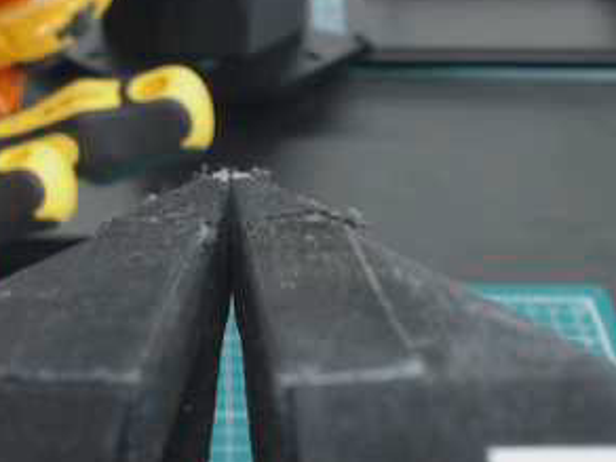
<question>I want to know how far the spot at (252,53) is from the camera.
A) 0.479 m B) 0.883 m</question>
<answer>B)</answer>
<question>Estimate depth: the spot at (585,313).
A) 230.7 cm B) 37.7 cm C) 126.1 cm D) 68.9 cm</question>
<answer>D)</answer>
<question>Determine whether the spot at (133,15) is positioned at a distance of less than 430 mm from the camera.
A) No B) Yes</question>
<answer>A)</answer>
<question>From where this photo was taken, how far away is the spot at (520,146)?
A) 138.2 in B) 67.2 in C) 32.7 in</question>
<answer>C)</answer>
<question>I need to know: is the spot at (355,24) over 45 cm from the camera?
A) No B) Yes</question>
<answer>B)</answer>
